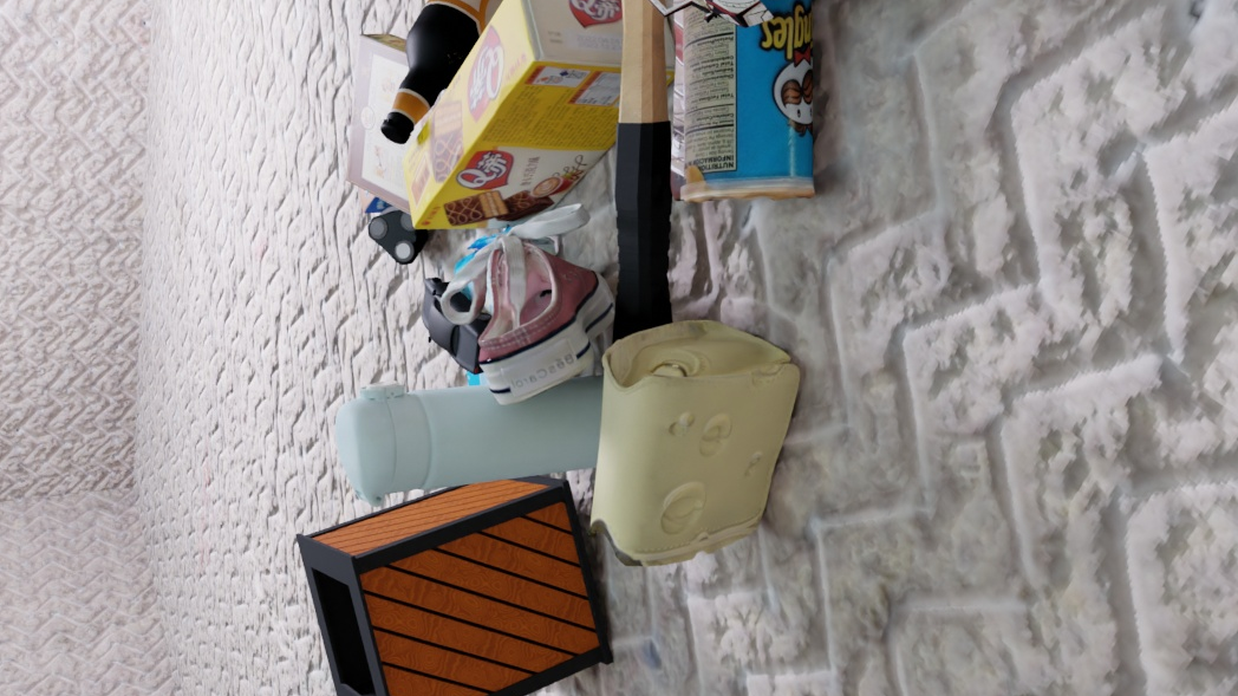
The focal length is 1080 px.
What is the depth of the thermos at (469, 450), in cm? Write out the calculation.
Edge pixels: (337, 449), (599, 427)
True size across the line of sight ≈ 17.7 cm
Size in the image = sqrt((599 - 337)^2 + (449 - 427)^2) = 263 px
Depth = focal length * true size / size in the image = 1080 * 17.7 / 263 = 72.7 cm
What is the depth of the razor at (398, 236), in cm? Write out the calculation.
Edge pixels: (368, 207), (419, 253)
True size across the line of sight ≈ 6.9 cm
Size in the image = sqrt((419 - 368)^2 + (253 - 207)^2) = 69 px
Depth = focal length * true size / size in the image = 1080 * 6.9 / 69 = 108.0 cm
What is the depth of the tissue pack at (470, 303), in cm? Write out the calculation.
Edge pixels: (575, 205), (469, 385)
True size across the line of sight ≈ 16.4 cm
Size in the image = sqrt((575 - 469)^2 + (385 - 205)^2) = 209 px
Depth = focal length * true size / size in the image = 1080 * 16.4 / 209 = 84.7 cm
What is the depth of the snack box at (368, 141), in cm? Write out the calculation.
Edge pixels: (377, 34), (379, 199)
True size across the line of sight ≈ 15.1 cm
Size in the image = sqrt((379 - 377)^2 + (199 - 34)^2) = 165 px
Depth = focal length * true size / size in the image = 1080 * 15.1 / 165 = 98.8 cm
